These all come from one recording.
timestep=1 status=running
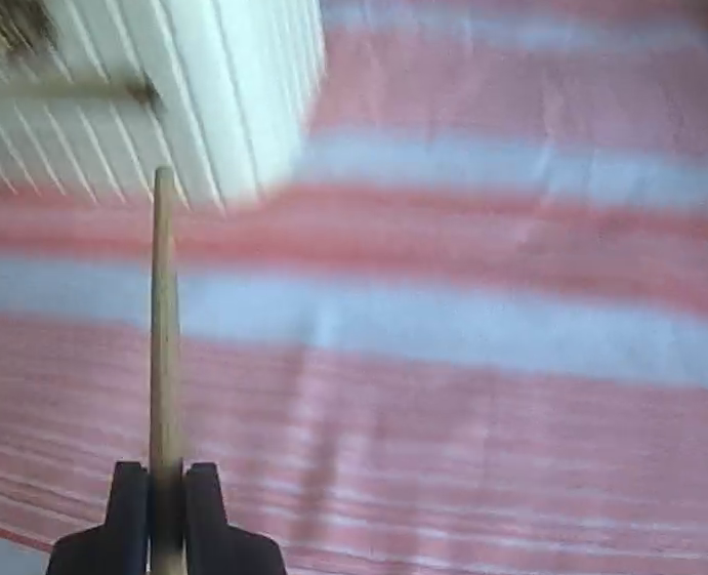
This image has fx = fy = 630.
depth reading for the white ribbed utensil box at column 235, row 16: 7 inches
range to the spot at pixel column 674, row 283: 9 inches
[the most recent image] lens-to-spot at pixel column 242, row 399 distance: 8 inches
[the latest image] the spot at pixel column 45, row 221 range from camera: 10 inches
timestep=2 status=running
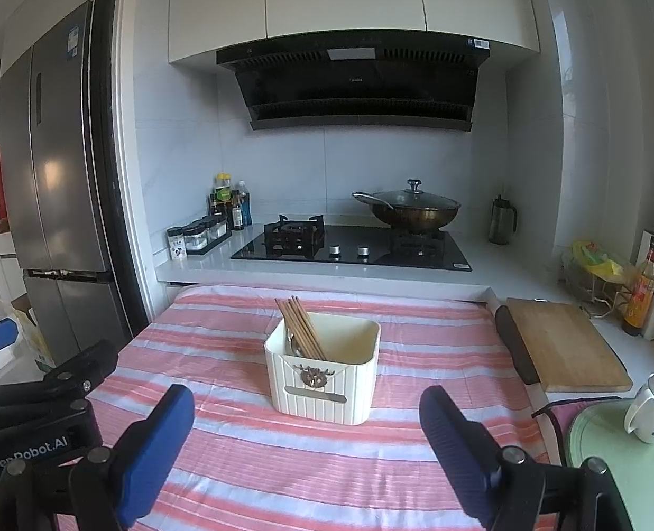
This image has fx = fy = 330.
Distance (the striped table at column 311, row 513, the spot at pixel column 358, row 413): 7 inches
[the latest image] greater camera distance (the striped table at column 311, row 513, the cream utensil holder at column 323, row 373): the cream utensil holder
